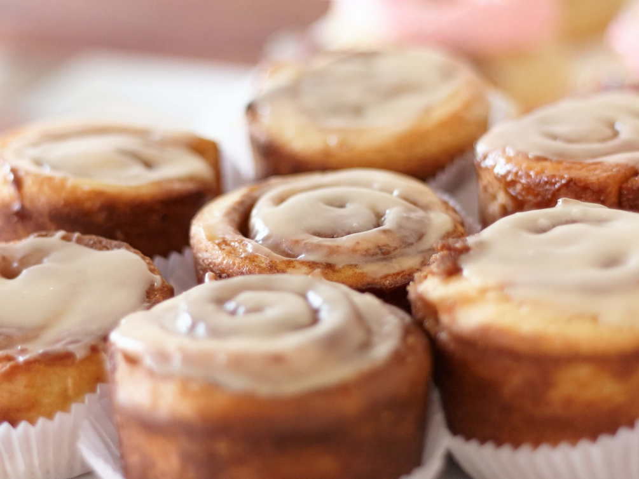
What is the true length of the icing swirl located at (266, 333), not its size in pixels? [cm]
About 6.2 cm.
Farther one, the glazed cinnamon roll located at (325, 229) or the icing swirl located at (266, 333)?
The glazed cinnamon roll is deeper.
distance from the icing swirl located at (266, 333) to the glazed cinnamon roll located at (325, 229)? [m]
My estimate is 0.061 m.
